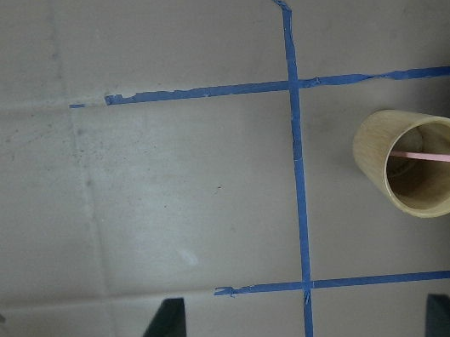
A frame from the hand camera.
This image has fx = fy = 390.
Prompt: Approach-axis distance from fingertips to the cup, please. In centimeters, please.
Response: 22.1 cm

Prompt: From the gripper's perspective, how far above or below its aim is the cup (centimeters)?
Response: up: 1.3 cm

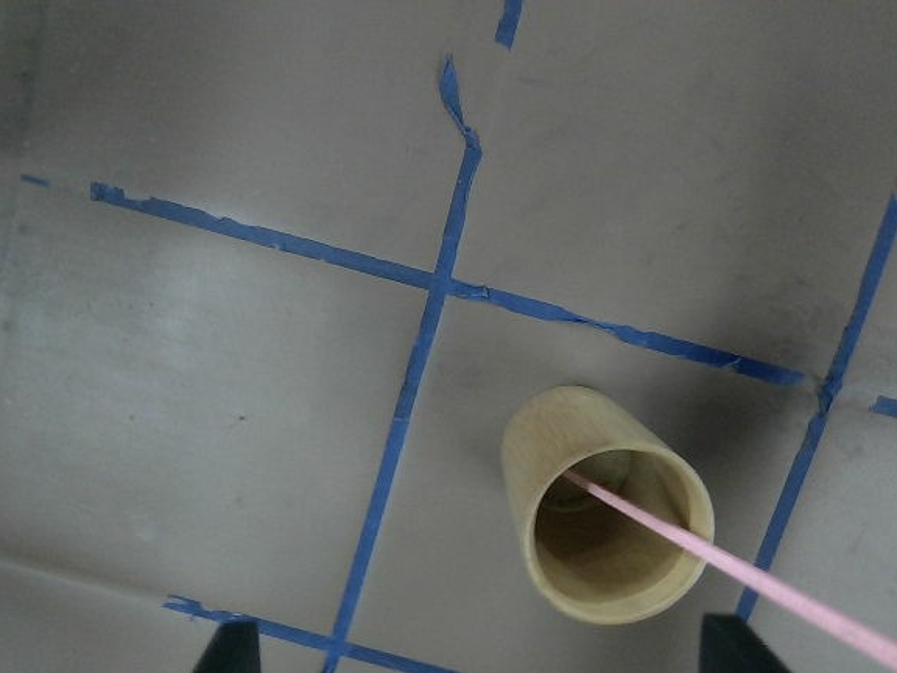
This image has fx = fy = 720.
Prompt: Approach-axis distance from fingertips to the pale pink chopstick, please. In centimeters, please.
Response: 8.3 cm

